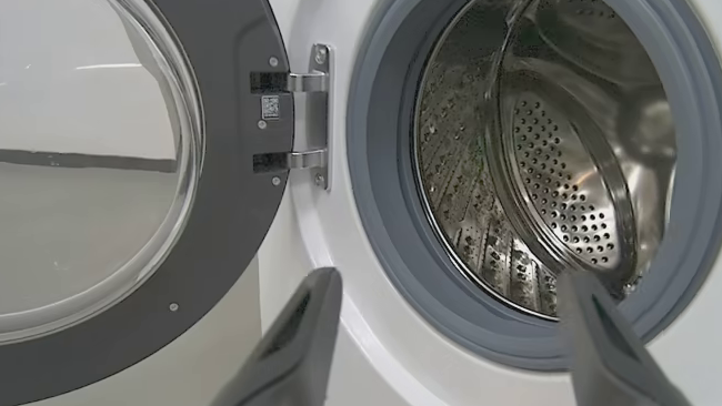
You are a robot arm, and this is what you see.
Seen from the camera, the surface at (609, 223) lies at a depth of 70.3 centimeters.
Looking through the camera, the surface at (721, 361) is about 30.9 centimeters away.
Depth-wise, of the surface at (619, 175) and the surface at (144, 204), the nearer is the surface at (144, 204).
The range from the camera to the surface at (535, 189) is 74.0 centimeters.
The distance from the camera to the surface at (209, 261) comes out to 52.1 centimeters.
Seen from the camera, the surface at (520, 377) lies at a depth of 43.2 centimeters.
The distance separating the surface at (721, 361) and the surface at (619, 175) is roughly 41.6 centimeters.
